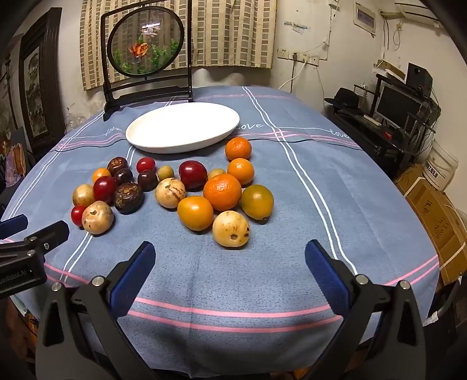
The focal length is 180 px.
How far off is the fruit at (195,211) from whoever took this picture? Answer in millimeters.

The fruit at (195,211) sits about 180 mm away.

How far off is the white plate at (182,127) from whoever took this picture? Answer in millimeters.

The white plate at (182,127) sits about 397 mm away.

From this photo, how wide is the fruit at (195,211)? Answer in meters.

Around 0.039 m across.

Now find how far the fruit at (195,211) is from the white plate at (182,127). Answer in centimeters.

About 28.8 cm, straight-line.

